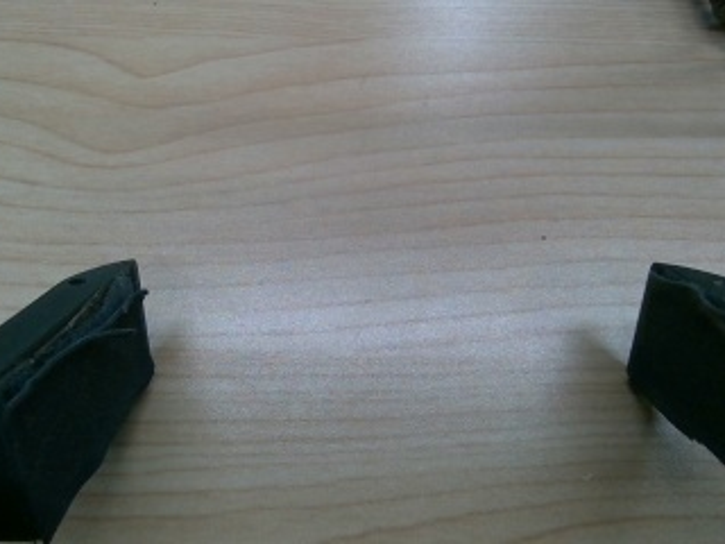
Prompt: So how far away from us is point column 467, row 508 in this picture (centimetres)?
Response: 8.9 cm

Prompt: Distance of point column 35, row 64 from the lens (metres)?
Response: 0.126 m

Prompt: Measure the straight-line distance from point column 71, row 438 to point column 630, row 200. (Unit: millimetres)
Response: 120 mm

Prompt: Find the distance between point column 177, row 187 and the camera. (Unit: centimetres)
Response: 11.3 cm

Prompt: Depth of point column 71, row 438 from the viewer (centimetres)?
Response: 6.5 cm

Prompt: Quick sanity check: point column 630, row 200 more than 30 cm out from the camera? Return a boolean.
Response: false

